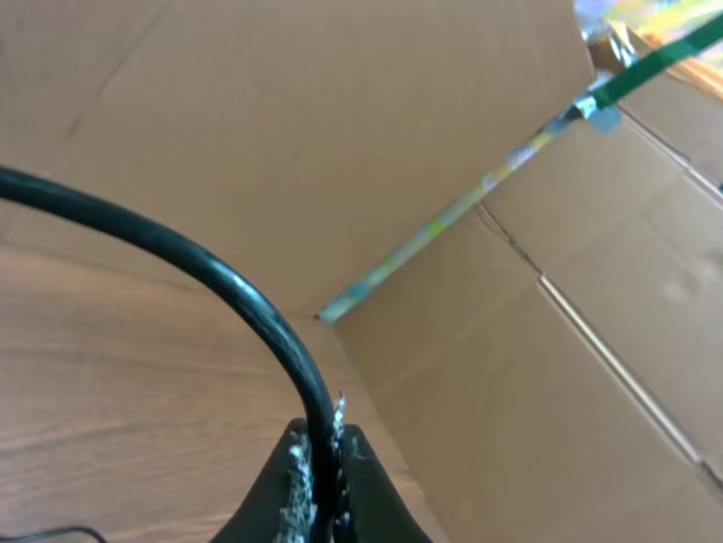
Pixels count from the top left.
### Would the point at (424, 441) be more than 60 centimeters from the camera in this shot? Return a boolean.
true

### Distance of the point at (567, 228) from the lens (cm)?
95.8 centimeters

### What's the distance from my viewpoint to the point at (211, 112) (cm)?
60.2 centimeters

